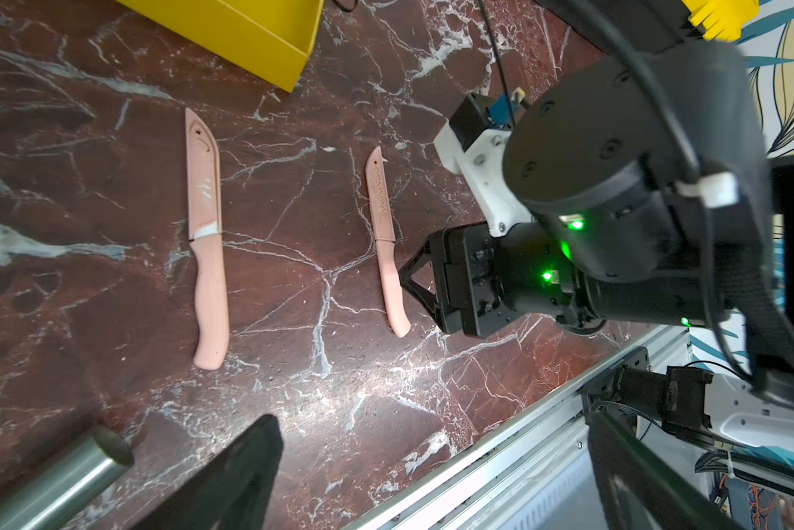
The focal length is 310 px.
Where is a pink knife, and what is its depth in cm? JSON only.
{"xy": [205, 201], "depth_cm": 22.3}
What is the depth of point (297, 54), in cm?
21.6
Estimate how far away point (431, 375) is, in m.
0.32
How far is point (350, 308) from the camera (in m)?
0.28
